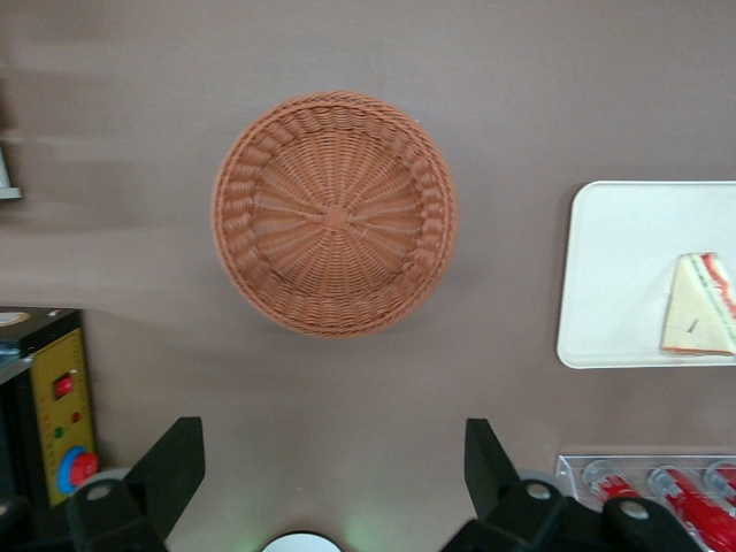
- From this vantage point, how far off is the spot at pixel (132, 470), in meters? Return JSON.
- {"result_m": 0.114}
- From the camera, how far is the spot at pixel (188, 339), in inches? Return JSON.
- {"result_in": 24.4}
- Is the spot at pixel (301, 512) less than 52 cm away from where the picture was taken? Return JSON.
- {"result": false}
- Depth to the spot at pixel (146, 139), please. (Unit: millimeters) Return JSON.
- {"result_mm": 554}
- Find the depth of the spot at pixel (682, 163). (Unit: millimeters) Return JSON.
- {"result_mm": 587}
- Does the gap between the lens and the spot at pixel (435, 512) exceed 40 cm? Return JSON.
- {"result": true}
